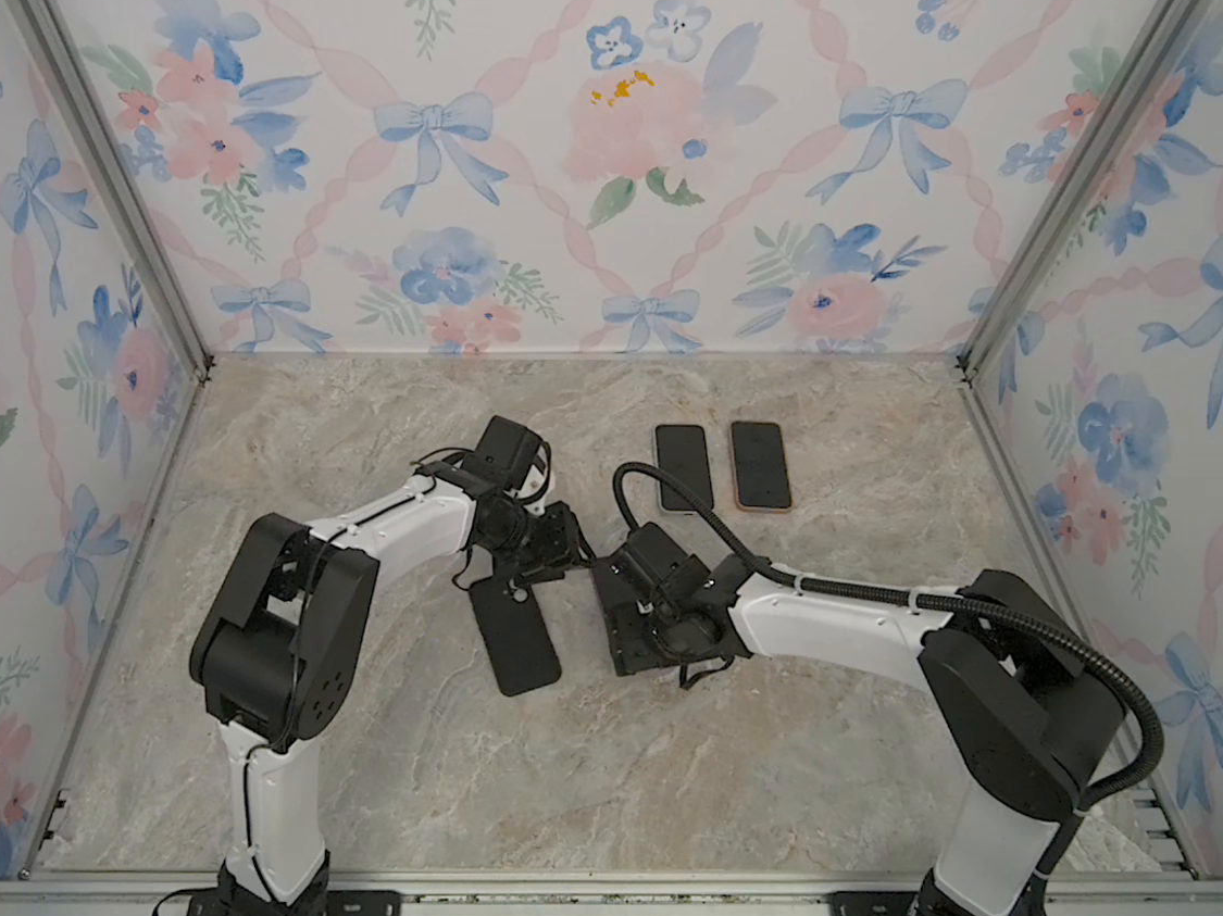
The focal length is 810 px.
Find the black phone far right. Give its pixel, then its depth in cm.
(761, 481), 108.6 cm
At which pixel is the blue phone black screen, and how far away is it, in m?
(684, 463), 1.103 m
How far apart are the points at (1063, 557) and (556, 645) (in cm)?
69.1
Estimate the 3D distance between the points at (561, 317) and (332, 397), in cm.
35.9
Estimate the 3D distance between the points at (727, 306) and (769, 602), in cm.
66.9
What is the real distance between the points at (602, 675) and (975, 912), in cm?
40.9
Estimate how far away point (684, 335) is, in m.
1.248
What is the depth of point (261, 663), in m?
0.525
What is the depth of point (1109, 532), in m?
0.990
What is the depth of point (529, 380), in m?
1.212
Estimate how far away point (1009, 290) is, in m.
1.149
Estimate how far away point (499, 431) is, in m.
0.812
